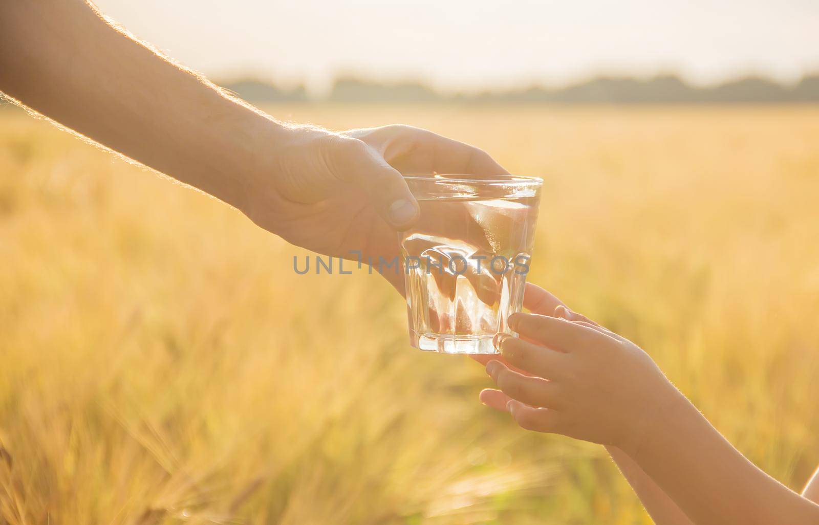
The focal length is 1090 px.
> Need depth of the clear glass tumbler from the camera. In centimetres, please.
60.6 cm.
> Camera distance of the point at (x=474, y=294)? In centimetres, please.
61.0 cm.
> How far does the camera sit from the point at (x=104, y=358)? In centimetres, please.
81.6 cm.
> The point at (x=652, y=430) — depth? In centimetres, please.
55.7 cm.
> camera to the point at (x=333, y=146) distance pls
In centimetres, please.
63.4 cm.
